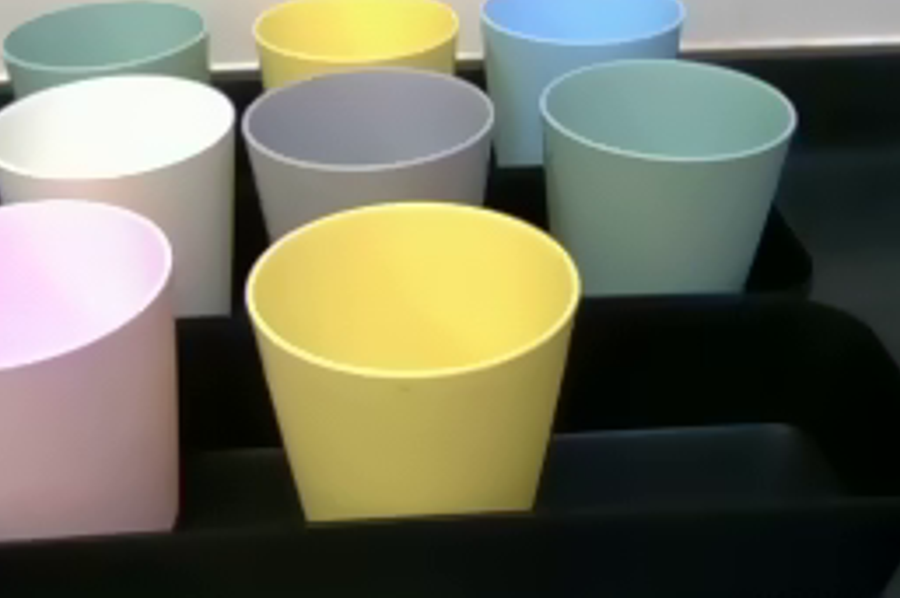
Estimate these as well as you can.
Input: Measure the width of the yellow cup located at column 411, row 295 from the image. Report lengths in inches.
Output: 2.6 inches
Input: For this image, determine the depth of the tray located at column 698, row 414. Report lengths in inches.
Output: 13.7 inches
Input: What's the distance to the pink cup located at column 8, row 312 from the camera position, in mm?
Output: 300 millimeters
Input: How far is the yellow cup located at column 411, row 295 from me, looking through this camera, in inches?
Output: 11.5 inches
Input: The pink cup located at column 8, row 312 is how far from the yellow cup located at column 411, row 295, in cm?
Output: 10.7 centimeters
